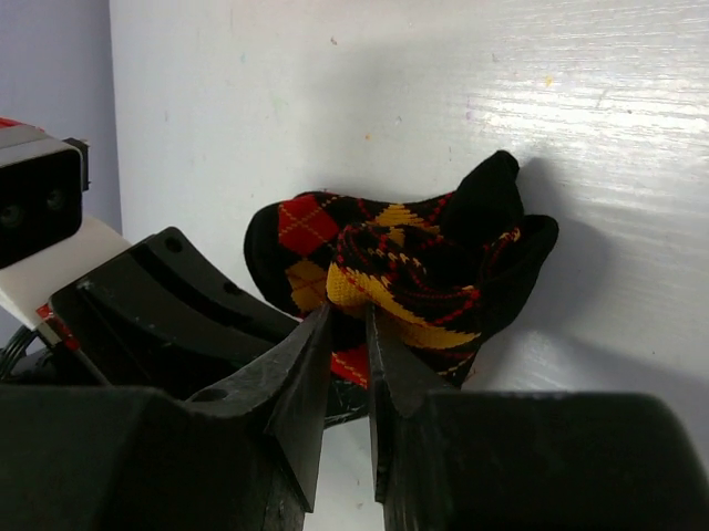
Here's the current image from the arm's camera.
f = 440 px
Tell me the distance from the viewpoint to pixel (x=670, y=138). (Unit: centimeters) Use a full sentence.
The range from the camera to pixel (x=670, y=138) is 11.7 cm.
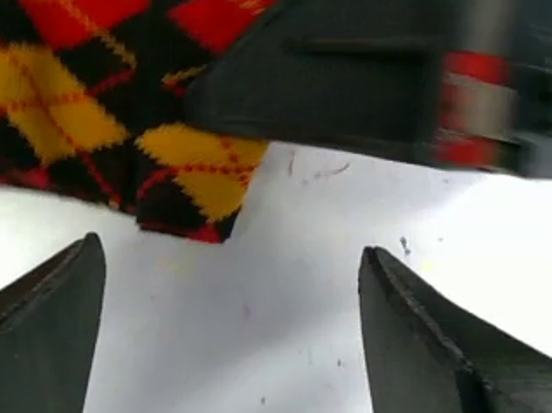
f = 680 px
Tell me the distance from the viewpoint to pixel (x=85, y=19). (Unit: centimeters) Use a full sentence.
The range from the camera to pixel (x=85, y=19) is 19.7 cm.
